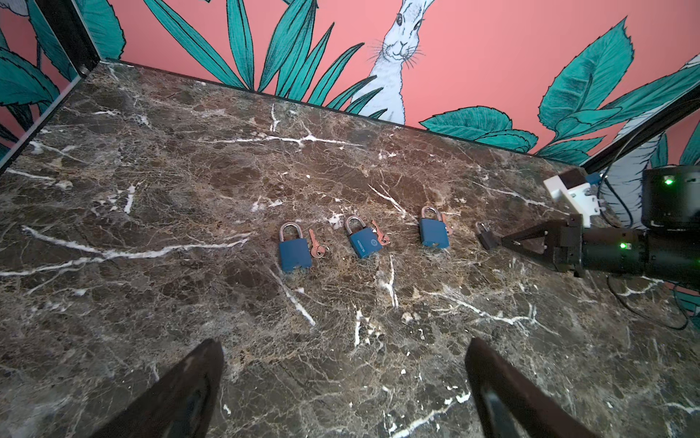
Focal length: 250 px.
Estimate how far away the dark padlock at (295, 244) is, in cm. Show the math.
Actual size ≈ 3.7 cm
Edge pixels: (279, 249), (307, 242)
Apparent size = √((307 − 279)² + (249 − 242)²) = 29 px
Distance from the camera = focal length × actual size / apparent size = 250 × 3.7 / 29 = 31.9 cm
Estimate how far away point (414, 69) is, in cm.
48.9
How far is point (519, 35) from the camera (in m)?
0.450
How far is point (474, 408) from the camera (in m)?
0.292
